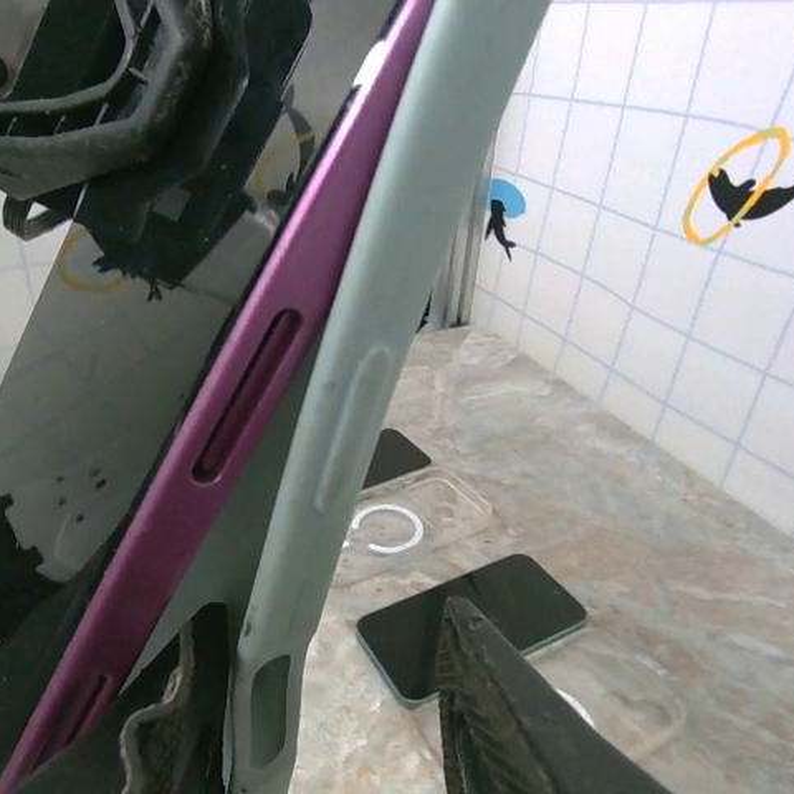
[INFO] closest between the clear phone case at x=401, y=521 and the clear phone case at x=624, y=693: The clear phone case at x=624, y=693
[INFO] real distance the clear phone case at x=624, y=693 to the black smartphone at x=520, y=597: 3.2 in
